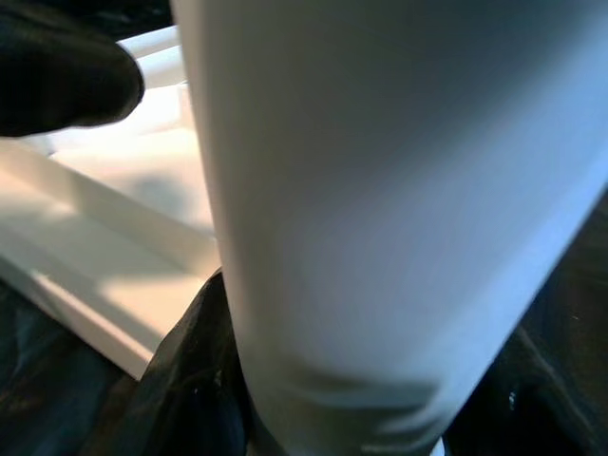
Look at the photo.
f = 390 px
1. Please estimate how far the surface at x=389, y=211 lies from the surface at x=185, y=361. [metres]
Roughly 0.039 metres
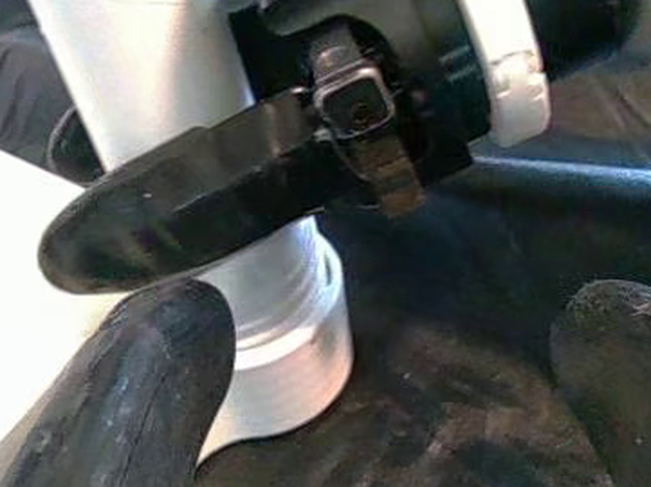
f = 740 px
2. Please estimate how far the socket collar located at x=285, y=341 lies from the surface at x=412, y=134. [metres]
Roughly 0.080 metres
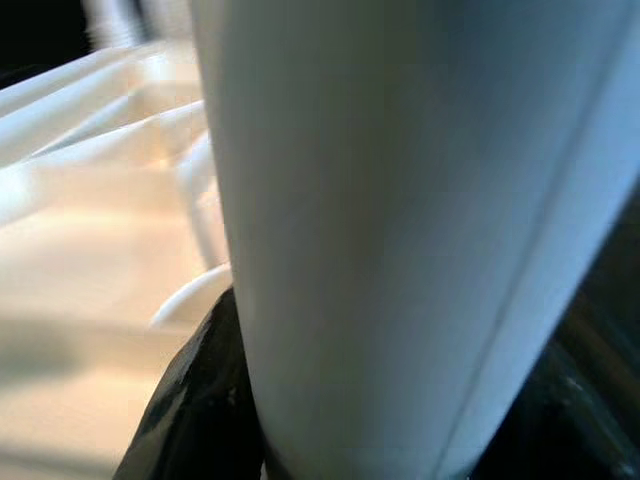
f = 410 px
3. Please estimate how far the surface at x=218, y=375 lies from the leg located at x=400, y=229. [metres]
Roughly 0.034 metres
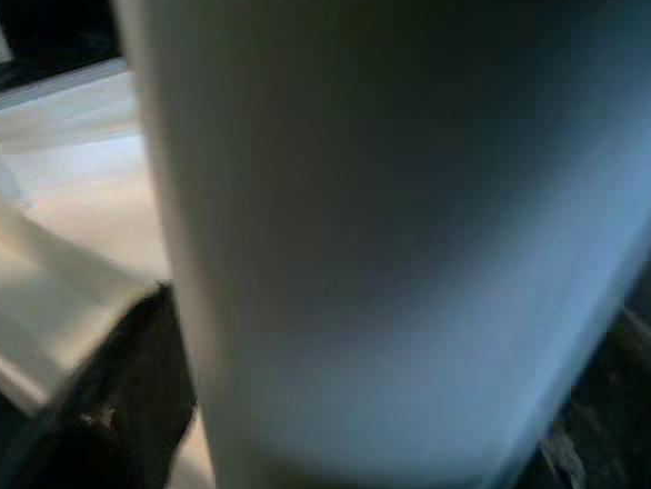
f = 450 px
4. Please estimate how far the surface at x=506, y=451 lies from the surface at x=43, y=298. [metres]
Roughly 0.195 metres
